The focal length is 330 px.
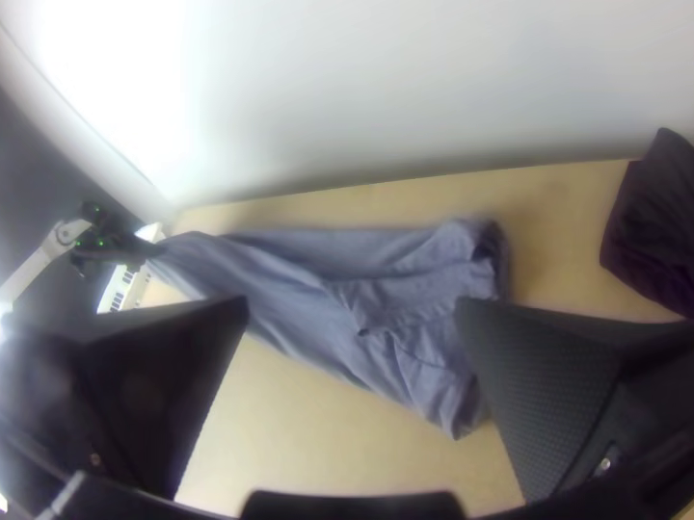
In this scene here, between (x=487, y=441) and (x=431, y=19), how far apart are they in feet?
1.72

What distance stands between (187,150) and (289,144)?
1.184 feet

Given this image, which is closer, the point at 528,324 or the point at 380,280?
the point at 528,324

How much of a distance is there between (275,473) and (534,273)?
16.18 inches

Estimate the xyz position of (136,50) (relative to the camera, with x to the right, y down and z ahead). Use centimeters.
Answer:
(-47.9, -44.7, 51.4)

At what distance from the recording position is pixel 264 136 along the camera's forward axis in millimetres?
683

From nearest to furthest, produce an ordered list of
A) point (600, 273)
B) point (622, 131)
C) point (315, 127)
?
point (600, 273) < point (622, 131) < point (315, 127)

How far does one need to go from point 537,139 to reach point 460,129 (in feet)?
0.47

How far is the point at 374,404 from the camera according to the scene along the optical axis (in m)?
0.36

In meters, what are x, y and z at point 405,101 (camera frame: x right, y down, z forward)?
(0.098, -0.263, 0.502)

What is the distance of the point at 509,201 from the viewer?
0.40 metres

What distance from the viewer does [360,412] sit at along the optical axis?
365mm

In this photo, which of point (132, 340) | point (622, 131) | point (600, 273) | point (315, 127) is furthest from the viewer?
point (315, 127)

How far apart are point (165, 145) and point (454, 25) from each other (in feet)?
2.77

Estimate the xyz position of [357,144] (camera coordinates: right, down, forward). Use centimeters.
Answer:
(2.0, -22.9, 63.4)

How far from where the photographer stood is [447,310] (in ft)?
1.17

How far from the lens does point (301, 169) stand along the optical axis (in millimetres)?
757

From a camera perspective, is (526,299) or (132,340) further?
(526,299)

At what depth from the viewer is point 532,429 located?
0.07 metres

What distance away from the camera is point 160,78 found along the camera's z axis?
0.58m

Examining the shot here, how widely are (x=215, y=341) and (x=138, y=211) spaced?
1752 mm

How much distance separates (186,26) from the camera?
1.457ft

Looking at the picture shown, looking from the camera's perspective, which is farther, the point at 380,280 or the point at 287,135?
the point at 287,135
